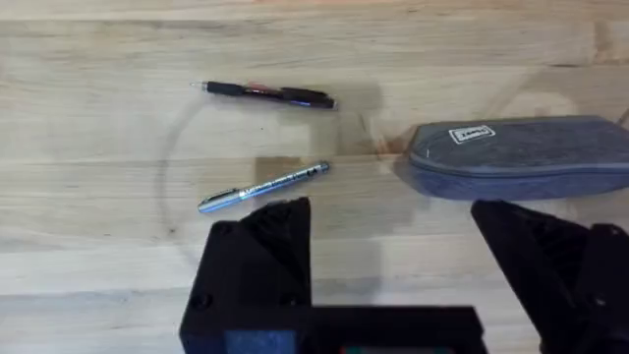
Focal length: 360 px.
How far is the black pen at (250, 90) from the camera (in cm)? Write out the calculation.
Physical size ≈ 13.5 cm
Endpoints: (201, 84), (334, 101)
Size in the image = √((334 - 201)² + (101 - 84)²) = 134 px
Depth = focal length × physical size / size in the image = 360 × 13.5 / 134 = 36.3 cm
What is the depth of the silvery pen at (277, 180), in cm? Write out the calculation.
Physical size ≈ 14.5 cm
Endpoints: (197, 207), (329, 164)
Size in the image = √((329 - 197)² + (207 - 164)²) = 139 px
Depth = focal length × physical size / size in the image = 360 × 14.5 / 139 = 37.6 cm
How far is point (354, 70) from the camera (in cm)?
37.0
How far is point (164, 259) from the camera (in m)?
0.38
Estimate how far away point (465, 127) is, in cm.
35.1
